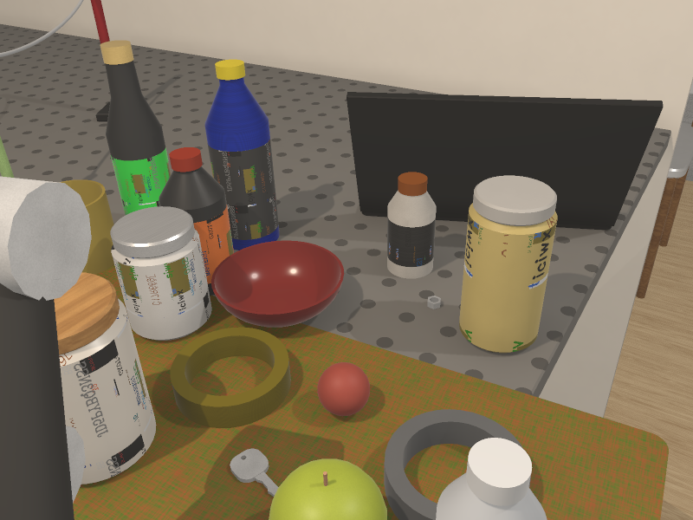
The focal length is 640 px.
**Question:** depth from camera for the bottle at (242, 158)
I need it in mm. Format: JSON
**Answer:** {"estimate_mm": 684}

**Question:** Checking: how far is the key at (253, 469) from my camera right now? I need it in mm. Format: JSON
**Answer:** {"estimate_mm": 473}

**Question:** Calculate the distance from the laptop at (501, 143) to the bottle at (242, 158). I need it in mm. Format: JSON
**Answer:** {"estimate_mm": 275}

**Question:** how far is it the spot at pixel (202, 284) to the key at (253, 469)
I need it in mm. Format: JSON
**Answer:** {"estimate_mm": 198}

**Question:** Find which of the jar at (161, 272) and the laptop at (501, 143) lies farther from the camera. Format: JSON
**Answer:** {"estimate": "laptop"}

